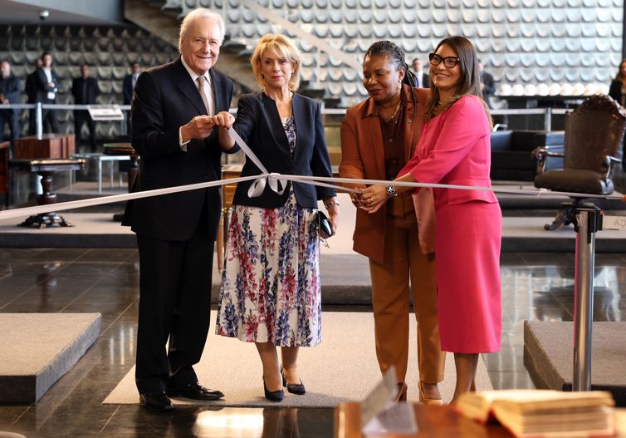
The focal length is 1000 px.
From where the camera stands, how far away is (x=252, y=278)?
4.07 m

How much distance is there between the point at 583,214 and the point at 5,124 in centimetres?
1674

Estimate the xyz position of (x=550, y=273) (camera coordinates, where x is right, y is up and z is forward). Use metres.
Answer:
(1.74, -0.40, 7.34)

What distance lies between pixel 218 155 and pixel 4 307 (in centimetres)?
253

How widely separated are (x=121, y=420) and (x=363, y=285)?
2.46m

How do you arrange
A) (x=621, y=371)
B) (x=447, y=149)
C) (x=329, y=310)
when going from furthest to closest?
(x=329, y=310), (x=621, y=371), (x=447, y=149)

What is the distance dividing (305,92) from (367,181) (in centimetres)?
1333

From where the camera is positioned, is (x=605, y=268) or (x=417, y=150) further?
(x=605, y=268)

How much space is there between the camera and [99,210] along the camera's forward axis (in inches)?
408

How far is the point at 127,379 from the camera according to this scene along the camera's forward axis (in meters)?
4.50

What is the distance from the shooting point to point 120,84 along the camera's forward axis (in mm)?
18875

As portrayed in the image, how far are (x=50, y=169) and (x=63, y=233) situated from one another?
0.94 m

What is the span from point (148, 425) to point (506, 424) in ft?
7.82

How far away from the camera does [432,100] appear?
3.67m

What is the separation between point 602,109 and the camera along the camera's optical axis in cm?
628

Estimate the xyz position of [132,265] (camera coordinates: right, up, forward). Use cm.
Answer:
(-137, -35, 759)

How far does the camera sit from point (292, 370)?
4305 mm

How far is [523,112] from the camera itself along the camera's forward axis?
14062mm

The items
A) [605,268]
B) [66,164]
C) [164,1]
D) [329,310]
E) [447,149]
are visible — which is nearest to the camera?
[447,149]

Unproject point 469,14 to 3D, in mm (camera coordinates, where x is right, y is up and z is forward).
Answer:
(2812, 3670, 18000)

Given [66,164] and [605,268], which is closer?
[605,268]

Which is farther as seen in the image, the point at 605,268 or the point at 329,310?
the point at 605,268

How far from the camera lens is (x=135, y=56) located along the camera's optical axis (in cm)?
1867
